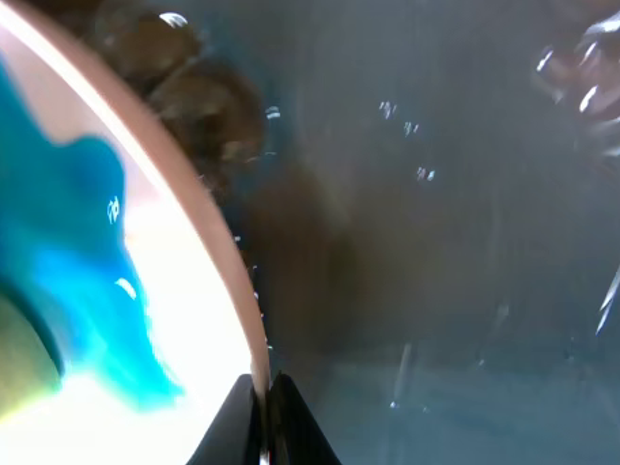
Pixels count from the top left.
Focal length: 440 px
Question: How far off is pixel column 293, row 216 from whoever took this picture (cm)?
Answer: Around 9.0 cm.

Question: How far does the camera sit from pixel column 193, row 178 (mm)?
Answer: Somewhere near 93 mm.

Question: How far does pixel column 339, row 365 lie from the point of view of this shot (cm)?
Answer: Looks like 10.3 cm.

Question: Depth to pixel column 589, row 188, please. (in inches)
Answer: Estimated at 2.8 in.

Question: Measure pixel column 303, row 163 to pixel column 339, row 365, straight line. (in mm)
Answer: Around 48 mm.

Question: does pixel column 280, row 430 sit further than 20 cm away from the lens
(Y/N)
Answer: N

